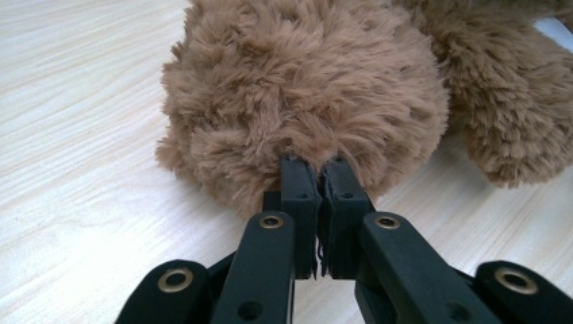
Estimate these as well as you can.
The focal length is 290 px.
How far back from the lens is the point at (95, 181), in centimetres? Use a full sentence. The depth of the point at (95, 181) is 19.5 cm.
How far back from the lens is the point at (164, 26), in centimetres? Use a full sentence. The depth of the point at (164, 26) is 30.0 cm.
How far back from the lens is the point at (345, 118), in centimetres? Use a full sentence. The depth of the point at (345, 118) is 10.8 cm.
